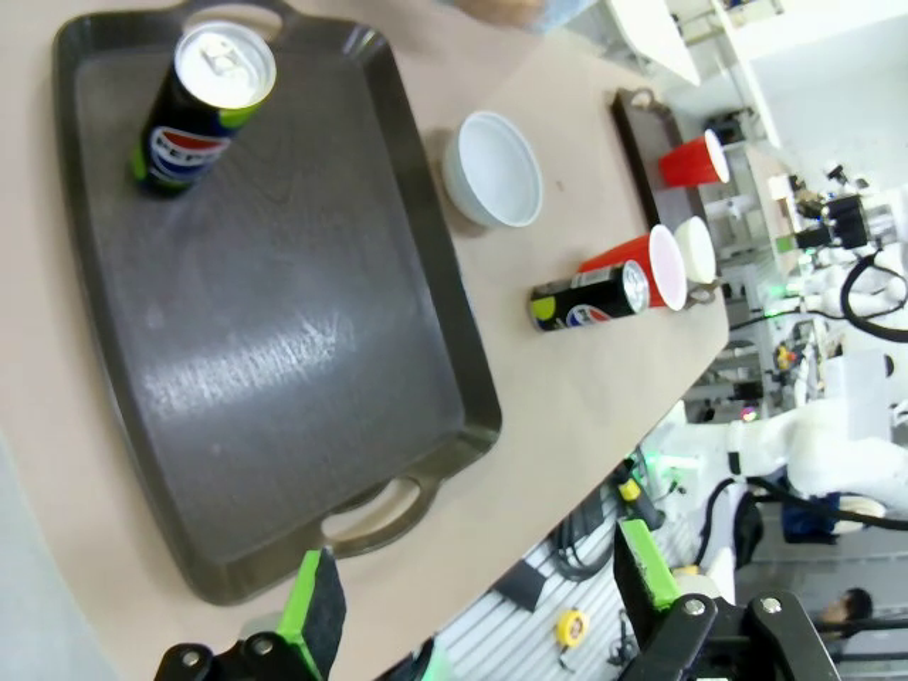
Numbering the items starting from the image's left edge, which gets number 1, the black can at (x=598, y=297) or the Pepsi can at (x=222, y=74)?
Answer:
The Pepsi can
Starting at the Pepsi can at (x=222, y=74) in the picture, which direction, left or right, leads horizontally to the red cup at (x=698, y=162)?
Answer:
Right
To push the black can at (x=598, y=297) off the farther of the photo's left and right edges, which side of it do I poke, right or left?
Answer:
Right
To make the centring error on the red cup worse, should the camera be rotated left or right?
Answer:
Left
